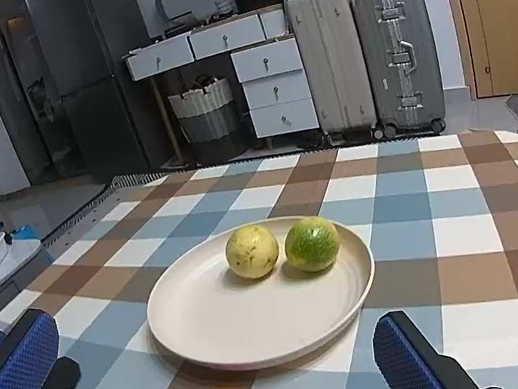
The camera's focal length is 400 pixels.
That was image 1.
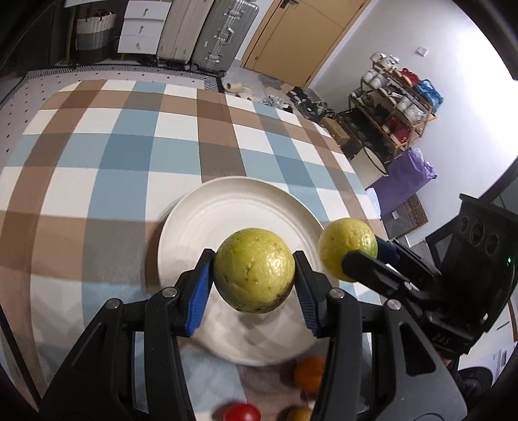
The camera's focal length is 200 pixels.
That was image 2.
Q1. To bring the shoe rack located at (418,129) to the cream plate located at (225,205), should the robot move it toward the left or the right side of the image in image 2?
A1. Left

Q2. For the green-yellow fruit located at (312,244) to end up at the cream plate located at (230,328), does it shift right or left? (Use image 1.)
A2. Left

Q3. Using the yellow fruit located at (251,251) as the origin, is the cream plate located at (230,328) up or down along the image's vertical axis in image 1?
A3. Down

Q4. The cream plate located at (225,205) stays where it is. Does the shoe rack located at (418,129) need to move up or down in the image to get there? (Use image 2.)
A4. Down

